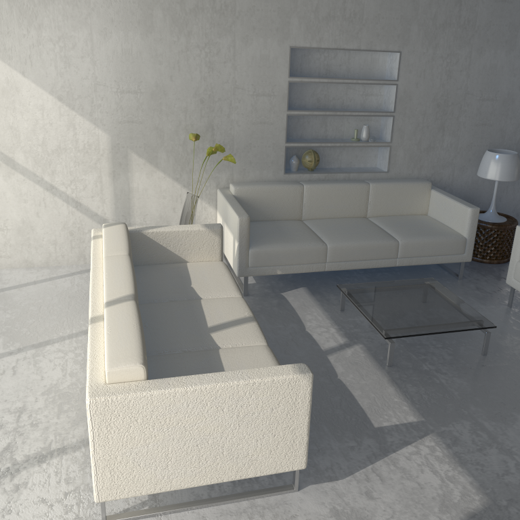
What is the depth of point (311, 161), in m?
4.980
